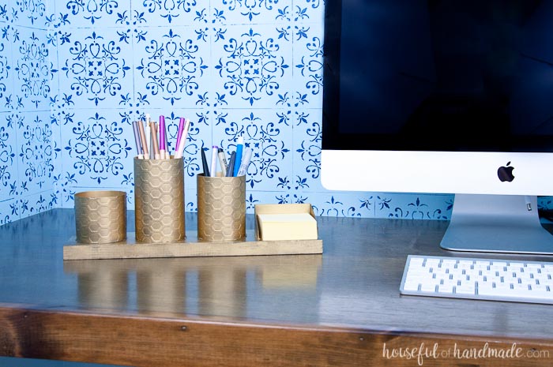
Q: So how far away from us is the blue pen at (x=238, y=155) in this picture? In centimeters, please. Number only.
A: 119.4
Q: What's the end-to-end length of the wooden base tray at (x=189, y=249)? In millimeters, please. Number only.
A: 312
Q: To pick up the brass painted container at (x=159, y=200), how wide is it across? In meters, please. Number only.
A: 0.059
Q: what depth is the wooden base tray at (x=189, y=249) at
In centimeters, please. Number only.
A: 116.1
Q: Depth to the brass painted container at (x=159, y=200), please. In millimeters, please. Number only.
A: 1162
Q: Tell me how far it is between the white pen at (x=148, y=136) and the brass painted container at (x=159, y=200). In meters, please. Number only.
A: 0.086
